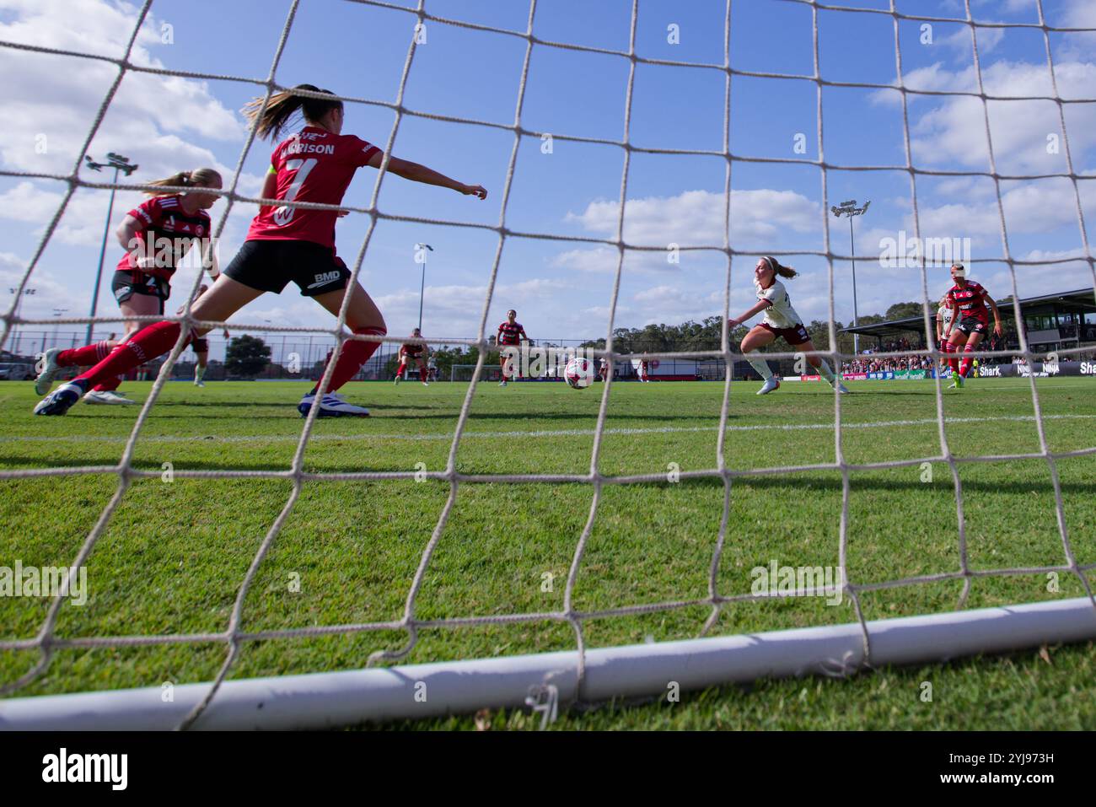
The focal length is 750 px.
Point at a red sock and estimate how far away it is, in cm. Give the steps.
Location: (132, 353)
Edge pixels: (84, 384), (179, 325)
Apparent size = √((179 - 84)² + (384 - 325)²) = 112 px
Real size ≈ 46.0 cm
Distance from the camera = focal length × real size / apparent size = 750 × 46.0 / 112 = 308.0 cm
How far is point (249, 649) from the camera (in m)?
1.533
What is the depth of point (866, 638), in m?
1.513
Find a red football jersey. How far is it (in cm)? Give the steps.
Location: (310, 182)
Edge pixels: (275, 238), (342, 135)
Apparent size = √((342 - 275)² + (238 - 135)²) = 123 px
Real size ≈ 46.9 cm
Distance from the camera = focal length × real size / apparent size = 750 × 46.9 / 123 = 286.0 cm
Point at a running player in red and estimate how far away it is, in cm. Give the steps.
Location: (284, 245)
Edge pixels: (61, 413), (369, 143)
Apparent size = √((369 - 61)² + (413 - 143)²) = 410 px
Real size ≈ 163.8 cm
Distance from the camera = focal length × real size / apparent size = 750 × 163.8 / 410 = 299.6 cm
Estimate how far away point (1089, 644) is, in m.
1.563
